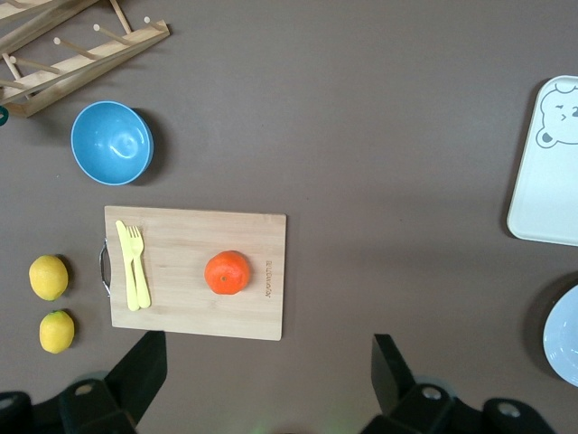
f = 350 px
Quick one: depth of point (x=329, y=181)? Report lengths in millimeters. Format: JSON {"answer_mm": 605}
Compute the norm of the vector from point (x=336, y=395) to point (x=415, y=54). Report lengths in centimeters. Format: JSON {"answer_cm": 62.9}
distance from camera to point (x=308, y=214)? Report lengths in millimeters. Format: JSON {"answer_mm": 617}
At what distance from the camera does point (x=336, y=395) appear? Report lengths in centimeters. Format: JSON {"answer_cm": 67.9}
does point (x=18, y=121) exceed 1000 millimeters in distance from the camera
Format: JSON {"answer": false}
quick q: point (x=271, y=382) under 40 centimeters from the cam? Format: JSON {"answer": false}
